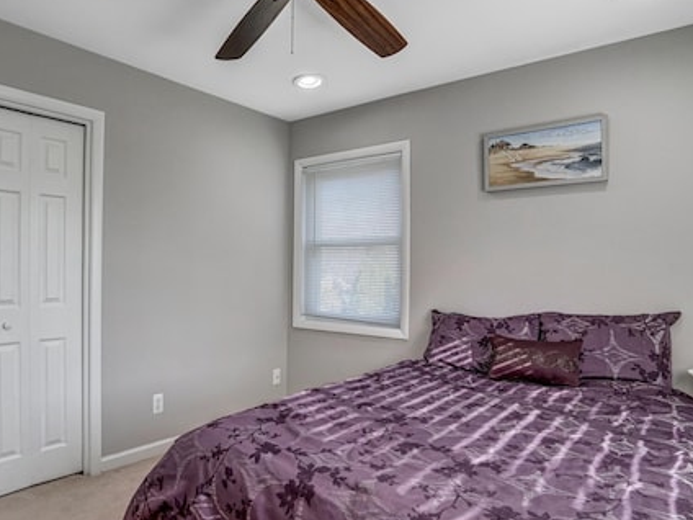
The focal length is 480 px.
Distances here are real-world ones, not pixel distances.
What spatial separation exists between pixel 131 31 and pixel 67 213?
3.47 ft

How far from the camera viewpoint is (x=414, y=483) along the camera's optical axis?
129 centimetres

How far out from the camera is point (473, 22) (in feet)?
8.33

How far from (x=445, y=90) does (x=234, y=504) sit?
2880mm

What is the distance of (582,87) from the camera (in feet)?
9.61

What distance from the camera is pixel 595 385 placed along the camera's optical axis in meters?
2.47

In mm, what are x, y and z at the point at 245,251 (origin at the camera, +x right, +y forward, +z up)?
(-804, 3678, 70)

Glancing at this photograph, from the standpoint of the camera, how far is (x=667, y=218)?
2.70 metres

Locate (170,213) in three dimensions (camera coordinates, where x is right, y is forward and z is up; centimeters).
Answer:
(-119, 309, 31)

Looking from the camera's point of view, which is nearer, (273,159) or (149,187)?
(149,187)

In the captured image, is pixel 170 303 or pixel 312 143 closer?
pixel 170 303

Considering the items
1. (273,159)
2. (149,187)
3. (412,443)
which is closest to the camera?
(412,443)

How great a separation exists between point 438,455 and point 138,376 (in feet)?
6.95

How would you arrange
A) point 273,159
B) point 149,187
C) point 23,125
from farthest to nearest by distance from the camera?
point 273,159
point 149,187
point 23,125

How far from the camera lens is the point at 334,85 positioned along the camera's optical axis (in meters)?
3.30

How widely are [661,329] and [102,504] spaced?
2933 millimetres

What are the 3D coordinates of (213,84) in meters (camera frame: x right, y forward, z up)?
(-0.92, 3.18, 1.19)

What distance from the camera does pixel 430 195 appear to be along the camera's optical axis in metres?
3.40

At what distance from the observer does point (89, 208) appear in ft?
8.65

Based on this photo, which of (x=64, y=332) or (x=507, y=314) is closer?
(x=64, y=332)

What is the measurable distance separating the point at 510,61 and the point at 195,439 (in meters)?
2.74

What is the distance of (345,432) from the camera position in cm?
164

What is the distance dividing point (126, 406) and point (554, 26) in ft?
10.5
